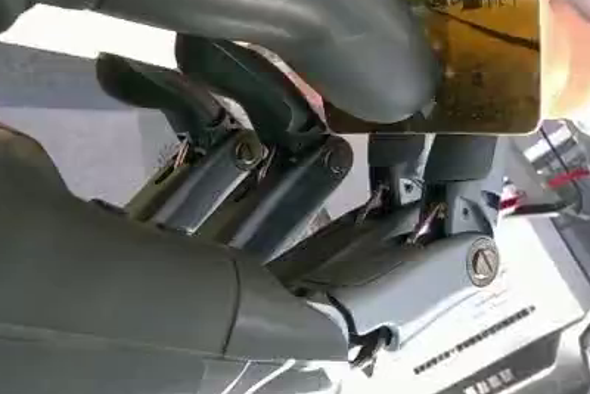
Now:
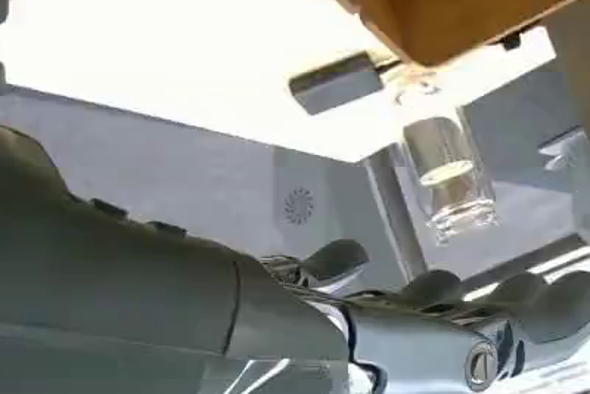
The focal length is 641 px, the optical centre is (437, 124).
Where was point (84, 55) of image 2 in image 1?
out of view
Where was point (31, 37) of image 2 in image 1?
out of view
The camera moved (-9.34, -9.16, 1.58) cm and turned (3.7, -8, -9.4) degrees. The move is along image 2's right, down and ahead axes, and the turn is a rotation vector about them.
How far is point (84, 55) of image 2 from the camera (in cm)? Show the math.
Same point in image 1: out of view, so can't triangulate
Estimated depth ≈ 40.2 cm
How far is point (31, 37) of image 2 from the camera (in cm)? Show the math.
Same point in image 1: out of view, so can't triangulate
Estimated depth ≈ 37.1 cm
